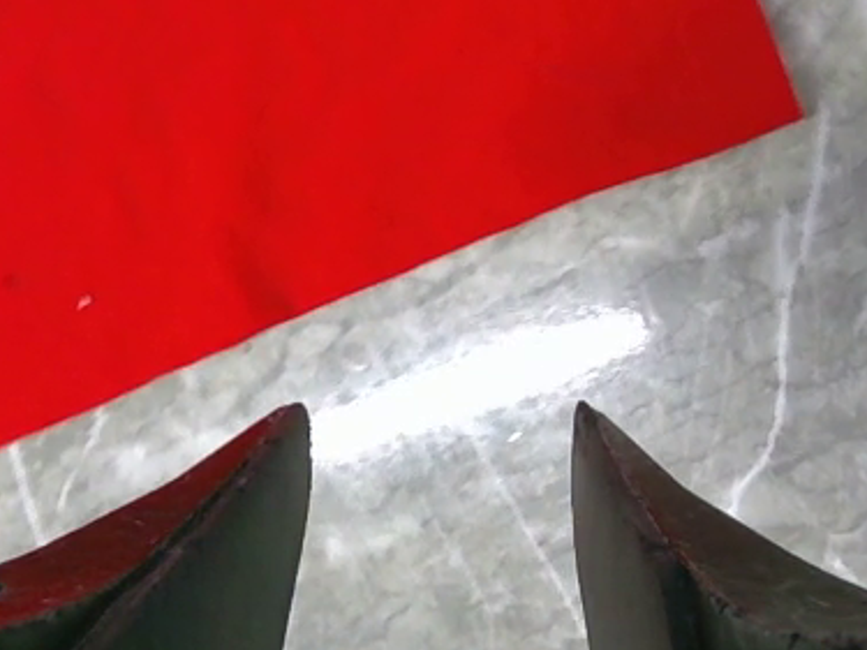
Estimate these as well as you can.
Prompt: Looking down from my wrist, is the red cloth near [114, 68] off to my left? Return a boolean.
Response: true

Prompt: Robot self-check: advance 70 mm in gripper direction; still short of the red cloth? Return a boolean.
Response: true

